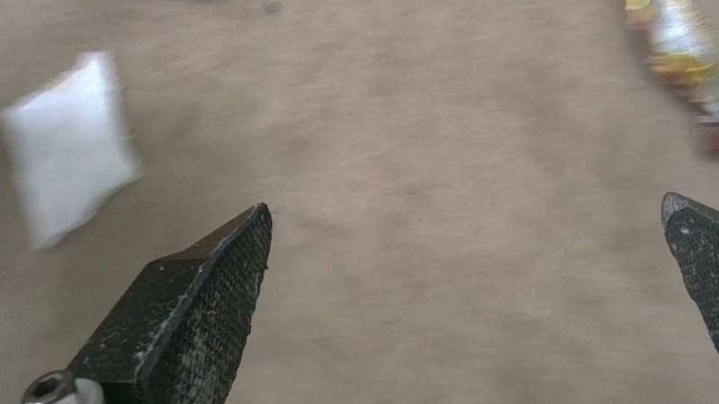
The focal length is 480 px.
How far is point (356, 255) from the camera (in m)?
0.403
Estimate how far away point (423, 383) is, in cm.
36.9
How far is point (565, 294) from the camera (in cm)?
38.0
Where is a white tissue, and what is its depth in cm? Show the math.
Pixel: (74, 158)
Endpoints: (13, 164), (126, 134)
Size in the image = √((126 - 13)² + (164 - 134)²) = 117 px
Physical size ≈ 11.9 cm
Depth = focal length · physical size / size in the image = 480 · 11.9 / 117 = 48.8 cm
